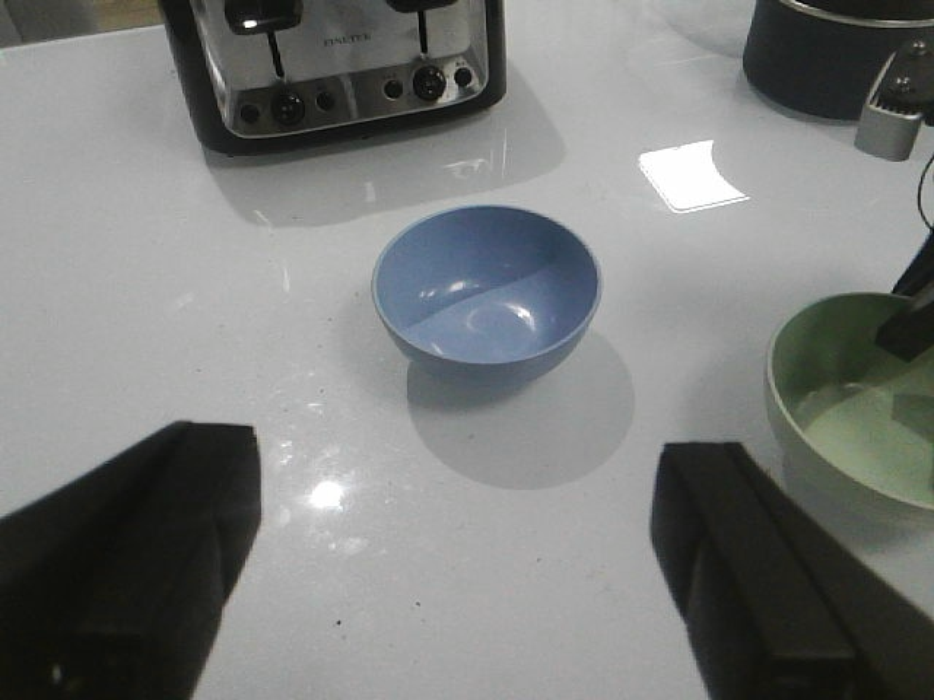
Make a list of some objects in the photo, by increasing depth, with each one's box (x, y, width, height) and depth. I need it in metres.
- blue bowl: [372, 206, 228, 180]; 0.478 m
- silver black toaster: [161, 0, 344, 155]; 0.558 m
- black pot: [743, 0, 191, 120]; 0.589 m

